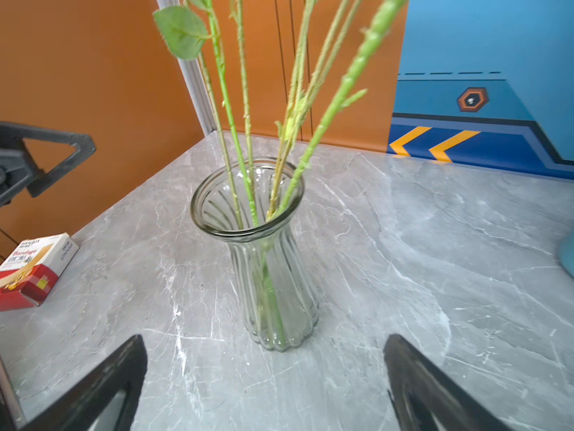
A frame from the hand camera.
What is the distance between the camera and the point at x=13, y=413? Close to 29.5 cm.
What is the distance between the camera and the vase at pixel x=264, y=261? Close to 22.1 cm.
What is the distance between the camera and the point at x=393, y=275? Close to 37.7 cm.
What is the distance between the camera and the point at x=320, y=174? Close to 57.5 cm.
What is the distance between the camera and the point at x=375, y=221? Close to 45.5 cm.
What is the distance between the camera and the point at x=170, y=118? Close to 74.9 cm.
